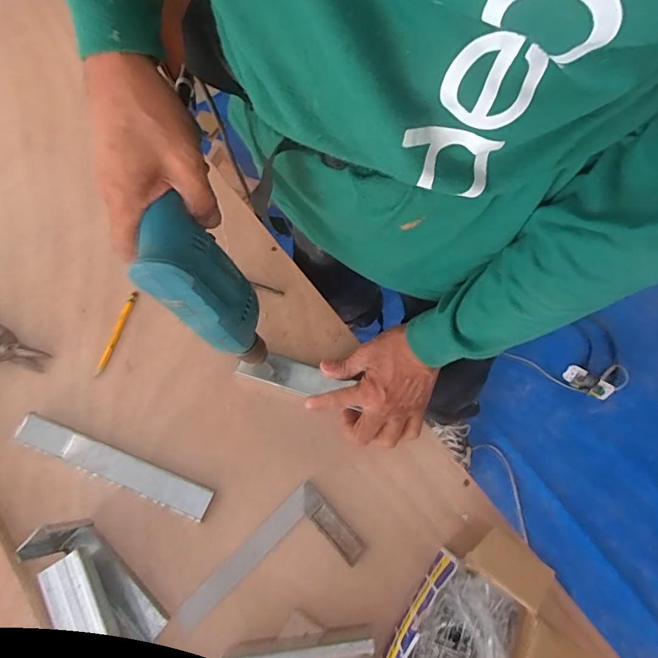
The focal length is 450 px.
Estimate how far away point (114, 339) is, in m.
0.605
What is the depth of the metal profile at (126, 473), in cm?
55.3
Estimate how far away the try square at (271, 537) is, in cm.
50.2
